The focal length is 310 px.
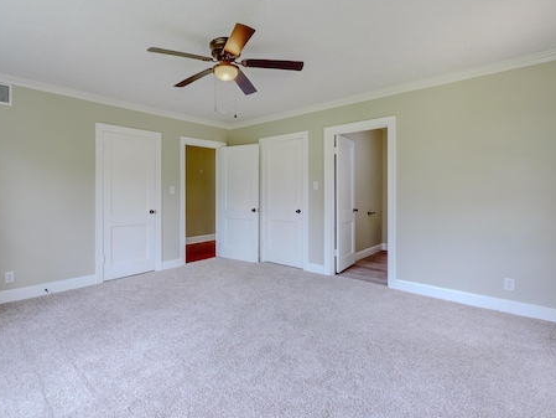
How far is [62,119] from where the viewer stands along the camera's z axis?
11.1 ft

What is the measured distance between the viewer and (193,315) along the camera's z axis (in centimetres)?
288

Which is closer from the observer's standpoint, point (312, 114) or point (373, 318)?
point (373, 318)

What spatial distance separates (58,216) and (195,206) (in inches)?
147

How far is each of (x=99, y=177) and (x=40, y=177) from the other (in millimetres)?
670

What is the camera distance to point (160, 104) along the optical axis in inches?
162

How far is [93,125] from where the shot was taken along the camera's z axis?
12.0ft

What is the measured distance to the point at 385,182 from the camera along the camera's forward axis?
665cm

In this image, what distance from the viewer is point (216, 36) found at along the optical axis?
2.38 metres

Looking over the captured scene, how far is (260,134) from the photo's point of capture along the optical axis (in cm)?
513

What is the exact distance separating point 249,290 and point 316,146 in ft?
7.43

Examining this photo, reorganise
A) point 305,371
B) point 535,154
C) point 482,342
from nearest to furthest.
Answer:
point 305,371
point 482,342
point 535,154

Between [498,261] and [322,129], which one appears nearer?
[498,261]

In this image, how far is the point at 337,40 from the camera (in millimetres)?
2568

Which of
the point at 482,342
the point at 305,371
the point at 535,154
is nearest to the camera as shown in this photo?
the point at 305,371

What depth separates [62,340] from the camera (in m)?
2.29

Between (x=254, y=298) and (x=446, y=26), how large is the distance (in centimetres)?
300

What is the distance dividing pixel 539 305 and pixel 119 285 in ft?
14.7

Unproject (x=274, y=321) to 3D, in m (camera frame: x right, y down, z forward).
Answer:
(-0.06, 1.03, 2.83)

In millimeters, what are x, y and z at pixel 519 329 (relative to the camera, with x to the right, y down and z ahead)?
(2043, 1032, 2907)

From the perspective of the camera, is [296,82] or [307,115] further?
[307,115]

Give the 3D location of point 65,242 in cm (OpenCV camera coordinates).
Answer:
(-261, 41, 345)

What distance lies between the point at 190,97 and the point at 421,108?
2.78 metres
